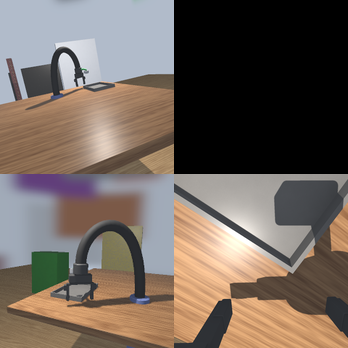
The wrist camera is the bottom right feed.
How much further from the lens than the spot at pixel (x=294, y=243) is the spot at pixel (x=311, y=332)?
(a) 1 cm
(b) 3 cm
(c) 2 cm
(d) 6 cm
b
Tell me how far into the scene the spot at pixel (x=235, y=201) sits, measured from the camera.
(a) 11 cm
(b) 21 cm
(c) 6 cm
a
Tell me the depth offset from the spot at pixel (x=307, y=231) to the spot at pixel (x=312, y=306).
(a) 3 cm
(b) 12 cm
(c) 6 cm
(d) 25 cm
a
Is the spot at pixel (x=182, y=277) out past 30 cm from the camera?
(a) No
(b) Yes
a
